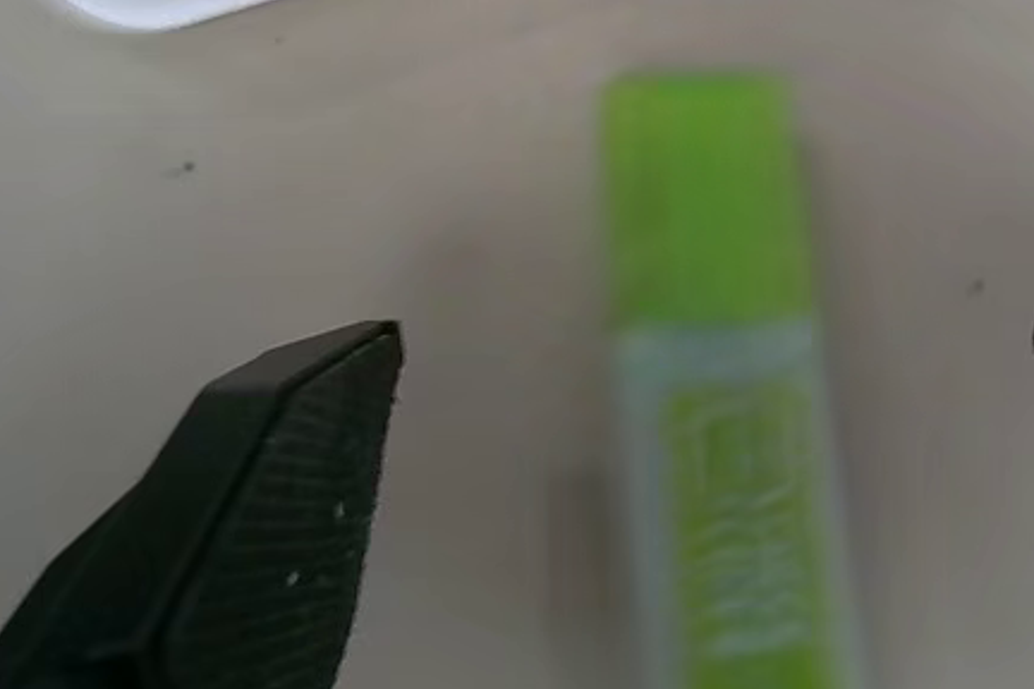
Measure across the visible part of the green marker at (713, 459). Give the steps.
Physical size ≈ 2.6 cm
Edges: (629, 466), (832, 450)
Apparent size = √((832 - 629)² + (466 - 450)²) = 204 px
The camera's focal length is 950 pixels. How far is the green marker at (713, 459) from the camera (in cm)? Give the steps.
Depth = focal length · physical size / apparent size = 950 · 2.6 / 204 = 12.1 cm
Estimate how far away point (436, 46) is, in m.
0.14
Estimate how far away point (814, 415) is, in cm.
12.4
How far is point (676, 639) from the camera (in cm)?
11.4
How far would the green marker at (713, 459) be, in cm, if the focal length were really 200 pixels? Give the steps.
Depth = focal length · physical size / apparent size = 200 · 2.6 / 204 = 2.5 cm
